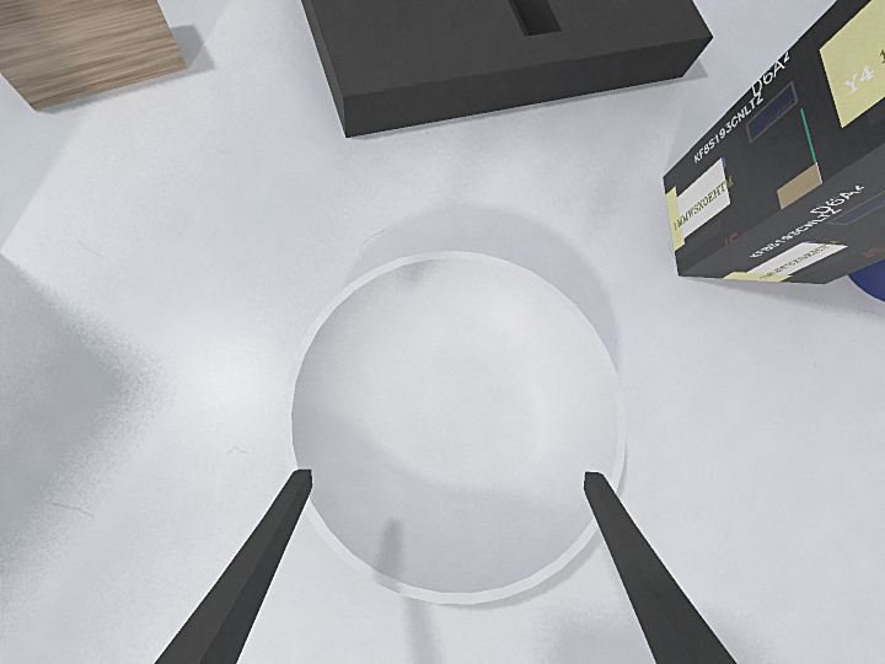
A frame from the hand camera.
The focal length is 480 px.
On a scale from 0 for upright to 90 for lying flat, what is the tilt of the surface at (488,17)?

Around 90°.

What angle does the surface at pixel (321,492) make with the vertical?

Around 33°.

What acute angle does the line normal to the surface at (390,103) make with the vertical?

Around 90°.

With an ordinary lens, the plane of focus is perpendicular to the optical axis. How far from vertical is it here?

Around 71°.

